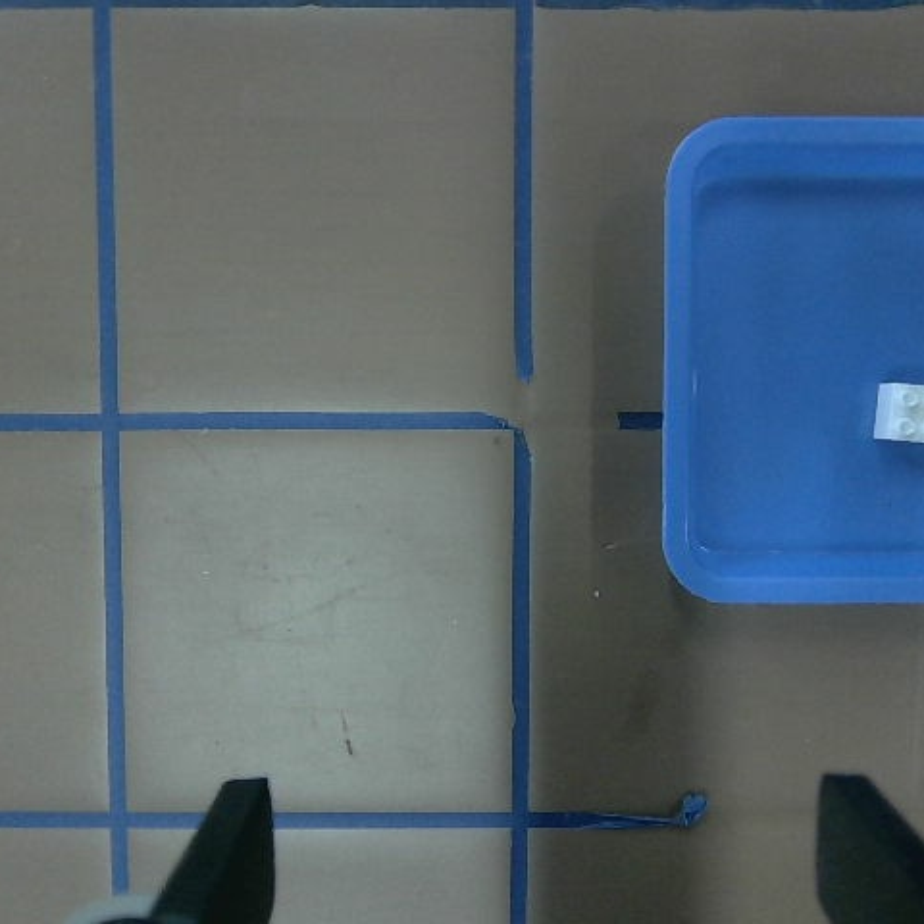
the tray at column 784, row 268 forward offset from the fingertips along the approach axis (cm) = 37.2
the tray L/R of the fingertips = right
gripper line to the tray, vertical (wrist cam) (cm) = up: 13.0
